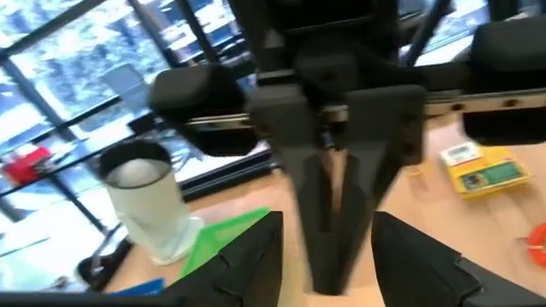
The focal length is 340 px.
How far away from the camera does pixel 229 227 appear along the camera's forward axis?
1.568 feet

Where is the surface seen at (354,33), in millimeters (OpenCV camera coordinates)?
(36, -52, 148)

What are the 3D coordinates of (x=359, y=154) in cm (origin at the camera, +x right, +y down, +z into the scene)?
(3.5, 0.0, 13.4)

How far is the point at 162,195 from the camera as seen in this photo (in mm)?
509

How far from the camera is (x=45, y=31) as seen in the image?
126.13 inches

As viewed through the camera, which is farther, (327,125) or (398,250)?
(327,125)

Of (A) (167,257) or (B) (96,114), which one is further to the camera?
(B) (96,114)

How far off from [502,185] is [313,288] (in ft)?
1.109

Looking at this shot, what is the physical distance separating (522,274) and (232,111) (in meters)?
0.285

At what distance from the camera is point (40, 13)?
3.133 m

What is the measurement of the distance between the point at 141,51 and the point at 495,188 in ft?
10.929

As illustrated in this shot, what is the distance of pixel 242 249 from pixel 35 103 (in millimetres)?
4213

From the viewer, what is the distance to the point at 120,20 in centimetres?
311.0

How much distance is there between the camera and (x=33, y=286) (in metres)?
2.683

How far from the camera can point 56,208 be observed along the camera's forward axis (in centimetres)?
364.2

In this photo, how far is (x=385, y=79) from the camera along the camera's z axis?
14.6cm

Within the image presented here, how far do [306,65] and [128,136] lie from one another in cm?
217.6

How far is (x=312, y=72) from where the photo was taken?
0.148 meters

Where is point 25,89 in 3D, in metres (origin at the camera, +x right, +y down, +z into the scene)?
(-2.387, -0.619, 3.464)

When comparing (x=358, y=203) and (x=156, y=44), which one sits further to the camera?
(x=156, y=44)

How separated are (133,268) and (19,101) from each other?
3775 millimetres

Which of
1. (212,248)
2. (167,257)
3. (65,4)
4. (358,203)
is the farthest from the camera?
(65,4)

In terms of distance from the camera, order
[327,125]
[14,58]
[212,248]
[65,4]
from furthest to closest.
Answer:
[14,58]
[65,4]
[212,248]
[327,125]
